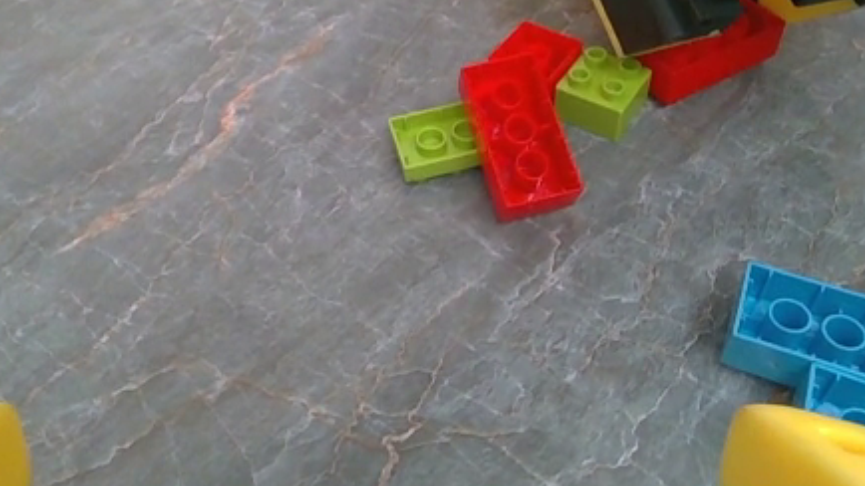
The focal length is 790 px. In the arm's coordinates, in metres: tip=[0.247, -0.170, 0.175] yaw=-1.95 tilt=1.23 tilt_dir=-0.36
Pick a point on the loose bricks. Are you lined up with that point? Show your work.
Loose bricks: pixel (523, 130)
Going straight down, the gripper lands: below the picture
Error right in the picture ≈ 0.050 m
Error up in the picture ≈ 0.190 m
Picture right, in the arm's axes = (cos(yaw), sin(yaw)) = (cos(-1.95), sin(-1.95)) = (-0.370, -0.929)
Picture up, in the arm's axes = (-sin(yaw), cos(yaw)) = (0.929, -0.370)
Move = error right × picture right + error up × picture up = 0.050 × (-0.370, -0.929) + 0.190 × (0.929, -0.370) = (0.158, -0.117) m
New position = tip + move = (0.247, -0.170) + (0.158, -0.117) = (0.405, -0.287) m
Length of the move = √(0.158² + (-0.117)²) = 0.197 m
Lined up (within 0.02 m)? 0.197 ≥ 0.02, so no
